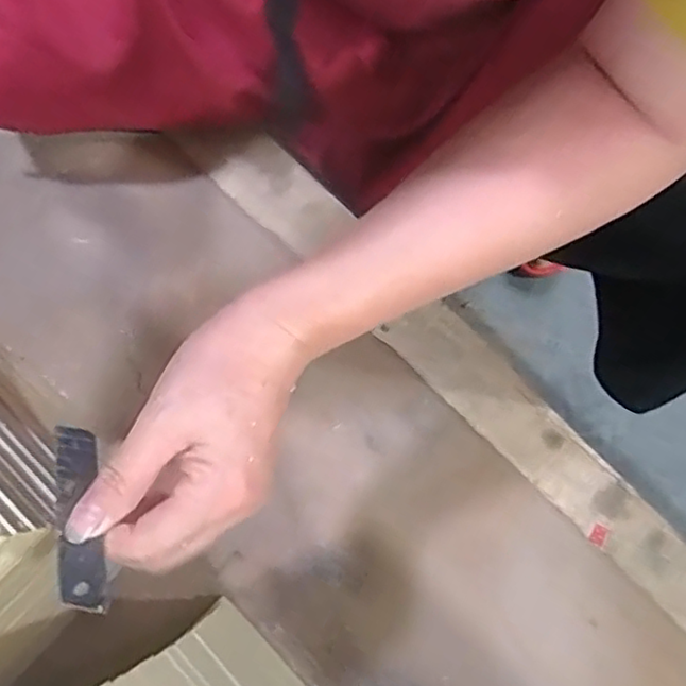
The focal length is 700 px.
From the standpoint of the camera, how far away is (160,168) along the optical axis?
625mm

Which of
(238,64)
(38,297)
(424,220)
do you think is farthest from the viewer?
(38,297)

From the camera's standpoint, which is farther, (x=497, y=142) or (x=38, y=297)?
(x=38, y=297)

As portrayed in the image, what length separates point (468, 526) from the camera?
1.780ft

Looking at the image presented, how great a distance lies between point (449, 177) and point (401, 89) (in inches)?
7.38

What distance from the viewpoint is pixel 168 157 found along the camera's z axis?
62.7cm

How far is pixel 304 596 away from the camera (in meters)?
0.54

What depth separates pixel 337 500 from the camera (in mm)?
556

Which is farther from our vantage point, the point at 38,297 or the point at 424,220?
the point at 38,297

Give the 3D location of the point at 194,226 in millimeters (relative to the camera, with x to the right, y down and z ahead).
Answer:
(-127, -100, 597)

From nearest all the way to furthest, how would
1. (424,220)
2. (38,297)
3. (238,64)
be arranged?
(424,220) < (238,64) < (38,297)

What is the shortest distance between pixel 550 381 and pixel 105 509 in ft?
1.81

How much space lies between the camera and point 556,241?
0.32 m

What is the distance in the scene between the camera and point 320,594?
1.764 ft

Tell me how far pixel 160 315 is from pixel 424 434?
0.23 metres

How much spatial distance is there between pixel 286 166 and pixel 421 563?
360mm

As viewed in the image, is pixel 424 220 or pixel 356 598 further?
pixel 356 598

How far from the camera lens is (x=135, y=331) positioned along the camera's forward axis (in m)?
0.57

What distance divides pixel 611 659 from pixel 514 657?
75 millimetres

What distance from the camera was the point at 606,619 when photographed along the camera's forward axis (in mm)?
531

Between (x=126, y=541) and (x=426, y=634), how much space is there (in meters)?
0.33

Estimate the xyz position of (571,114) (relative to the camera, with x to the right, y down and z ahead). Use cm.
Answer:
(9.7, -9.7, 29.4)

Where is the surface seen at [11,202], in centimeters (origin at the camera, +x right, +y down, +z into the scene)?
(-29.2, -12.4, 61.3)
